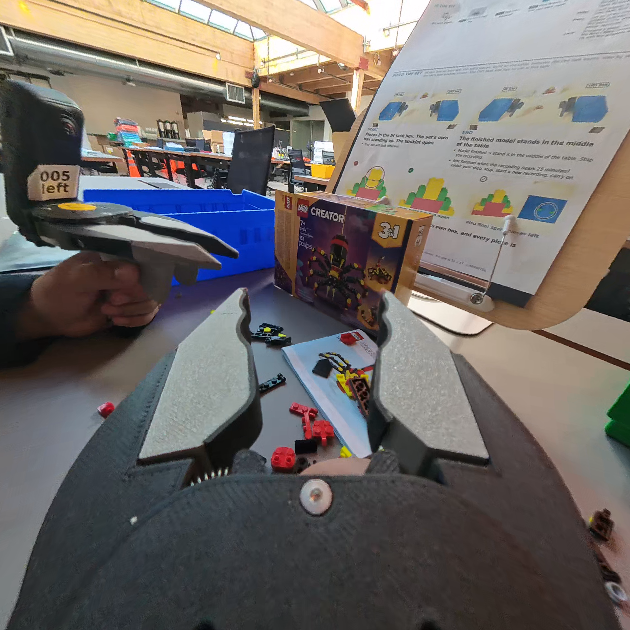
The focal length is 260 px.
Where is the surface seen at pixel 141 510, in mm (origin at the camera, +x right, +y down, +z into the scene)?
(-33, 38, 51)

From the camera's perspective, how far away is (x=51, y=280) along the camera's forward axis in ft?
0.766

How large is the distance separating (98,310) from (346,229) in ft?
0.871

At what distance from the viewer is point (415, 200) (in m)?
0.335

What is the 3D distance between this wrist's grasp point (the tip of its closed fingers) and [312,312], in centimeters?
20.5

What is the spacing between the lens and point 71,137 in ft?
0.699

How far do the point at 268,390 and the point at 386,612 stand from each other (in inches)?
8.13

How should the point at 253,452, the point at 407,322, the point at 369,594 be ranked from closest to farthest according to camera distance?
the point at 369,594, the point at 253,452, the point at 407,322

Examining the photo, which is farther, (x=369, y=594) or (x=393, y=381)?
(x=393, y=381)

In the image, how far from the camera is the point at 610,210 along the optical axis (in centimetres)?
23.6

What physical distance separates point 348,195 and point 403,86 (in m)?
0.158

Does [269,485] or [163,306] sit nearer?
[269,485]

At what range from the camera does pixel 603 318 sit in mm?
416

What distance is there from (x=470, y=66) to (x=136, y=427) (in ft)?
1.578

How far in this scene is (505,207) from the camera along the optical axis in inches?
11.01

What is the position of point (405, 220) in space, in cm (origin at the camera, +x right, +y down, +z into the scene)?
(8.2, -8.6, 24.0)

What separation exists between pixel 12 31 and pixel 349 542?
27.886 ft

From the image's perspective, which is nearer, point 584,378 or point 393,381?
point 393,381

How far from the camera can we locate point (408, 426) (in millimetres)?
67

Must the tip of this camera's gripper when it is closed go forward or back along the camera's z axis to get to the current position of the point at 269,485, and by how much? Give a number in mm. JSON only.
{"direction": "back", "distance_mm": 101}

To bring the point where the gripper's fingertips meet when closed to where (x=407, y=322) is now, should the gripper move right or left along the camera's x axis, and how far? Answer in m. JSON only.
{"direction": "right", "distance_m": 0.037}

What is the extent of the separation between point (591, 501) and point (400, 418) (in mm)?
219

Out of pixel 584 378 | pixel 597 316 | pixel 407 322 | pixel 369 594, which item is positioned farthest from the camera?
pixel 597 316

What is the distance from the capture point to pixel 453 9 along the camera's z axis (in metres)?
0.362

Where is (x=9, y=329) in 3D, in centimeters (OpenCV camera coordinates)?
(-26.9, 1.3, 23.3)

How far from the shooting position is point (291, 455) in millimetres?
181

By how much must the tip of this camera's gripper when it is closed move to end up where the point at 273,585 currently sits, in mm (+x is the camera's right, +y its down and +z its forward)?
(-6, 55, -113)
